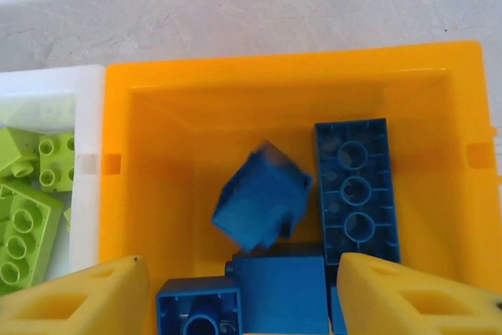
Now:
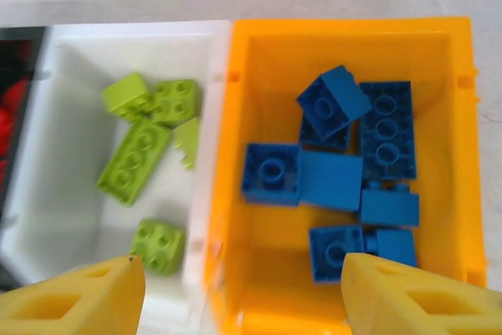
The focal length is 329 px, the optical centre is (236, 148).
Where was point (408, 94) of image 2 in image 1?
[383, 137]
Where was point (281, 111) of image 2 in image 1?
[217, 161]
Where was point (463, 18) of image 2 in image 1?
[470, 43]
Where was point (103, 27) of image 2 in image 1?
out of view
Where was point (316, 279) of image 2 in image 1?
out of view
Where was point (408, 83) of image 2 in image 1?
[383, 120]
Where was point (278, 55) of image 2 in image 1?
[190, 105]
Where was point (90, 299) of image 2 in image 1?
on the gripper
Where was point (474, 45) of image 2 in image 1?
hidden
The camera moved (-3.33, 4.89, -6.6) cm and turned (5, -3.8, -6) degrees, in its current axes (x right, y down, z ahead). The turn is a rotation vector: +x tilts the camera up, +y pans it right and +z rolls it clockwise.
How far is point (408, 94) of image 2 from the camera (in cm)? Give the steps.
Match in image 1: (383, 137)
Lens distortion: small
Corrected for the turn = (383, 137) rotated by (-5, 3.8, 6) degrees = (409, 183)
Shift in y = 183 − 94 = 89 px
Pixels from centre = 183 − 148 = 35 px
Depth = (focal length × move down − pixels from centre × move ahead) ÷ shift = (329 × 4.89 − 35 × (-6.6)) ÷ 89 = (1608.81 − (-231)) ÷ 89 = 1839.81 ÷ 89 = 20.7 cm
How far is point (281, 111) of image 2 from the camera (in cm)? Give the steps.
Match in image 1: (217, 161)
Lens distortion: small
Corrected for the turn = (217, 161) rotated by (-5, 3.8, 6) degrees = (236, 189)
Shift in y = 189 − 111 = 78 px
Pixels from centre = 189 − 148 = 41 px
Depth = (focal length × move down − pixels from centre × move ahead) ÷ shift = (329 × 4.89 − 41 × (-6.6)) ÷ 78 = (1608.81 − (-270.6)) ÷ 78 = 1879.41 ÷ 78 = 24.1 cm
